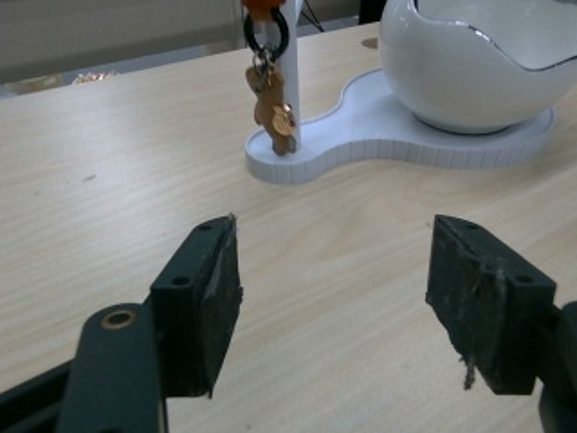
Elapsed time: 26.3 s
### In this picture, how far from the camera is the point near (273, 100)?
23.5 cm

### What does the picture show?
An open black gripper over a wooden table, with a white bowl and a hanging brown charm on a stand behind it.

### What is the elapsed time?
26.3 s

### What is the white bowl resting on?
A pale curved base

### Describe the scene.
Two dark gripper jaws reach over a light wood-grain table. Beyond them, a shiny white bowl with a wavy rim rests on a pale curved base. A brown figure-shaped charm hangs by a white post on the same base.

